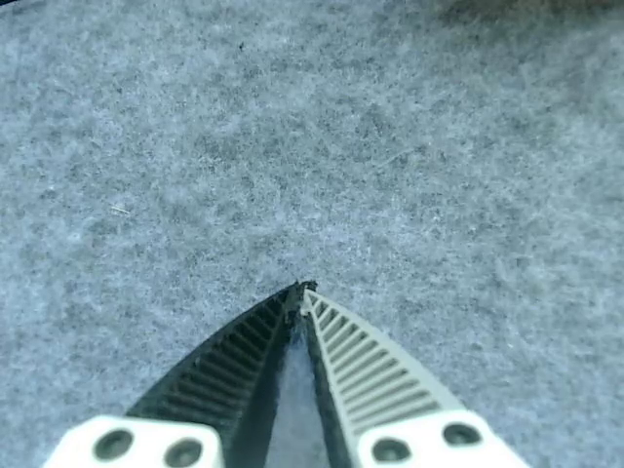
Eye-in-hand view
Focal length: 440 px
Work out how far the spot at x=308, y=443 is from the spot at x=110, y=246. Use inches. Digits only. 3.4
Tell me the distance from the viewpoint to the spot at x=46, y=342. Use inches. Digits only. 5.6
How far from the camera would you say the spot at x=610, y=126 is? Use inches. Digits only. 4.9
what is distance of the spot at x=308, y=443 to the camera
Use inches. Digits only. 5.2
